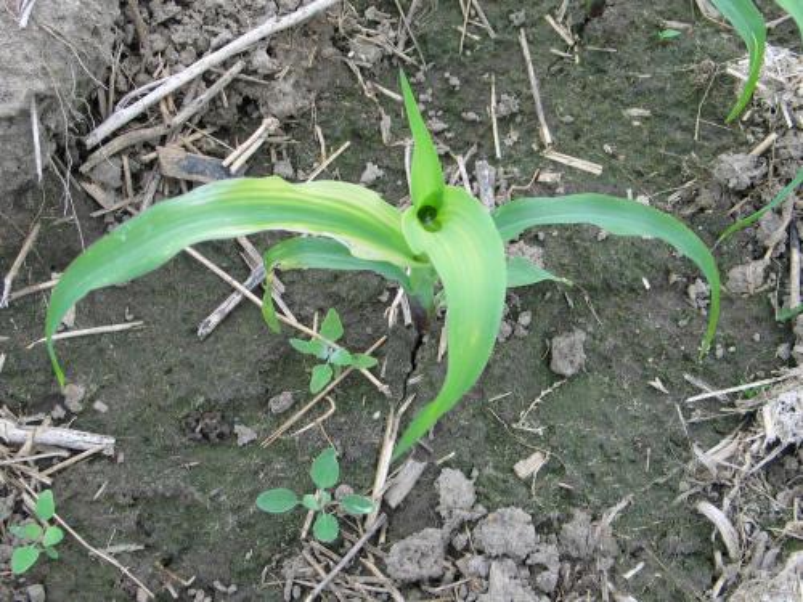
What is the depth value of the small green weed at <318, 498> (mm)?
Maybe 451 millimeters.
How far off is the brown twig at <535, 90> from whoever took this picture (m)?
It's about 0.522 meters away.
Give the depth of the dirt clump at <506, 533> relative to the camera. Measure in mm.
The camera is 447 millimeters from the dirt clump at <506, 533>.
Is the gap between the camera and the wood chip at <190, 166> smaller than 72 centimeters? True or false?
True.
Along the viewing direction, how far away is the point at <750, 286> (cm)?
It's 49.5 centimeters away.
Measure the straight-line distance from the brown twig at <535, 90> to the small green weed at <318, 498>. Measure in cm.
Approximately 19.8 centimeters.
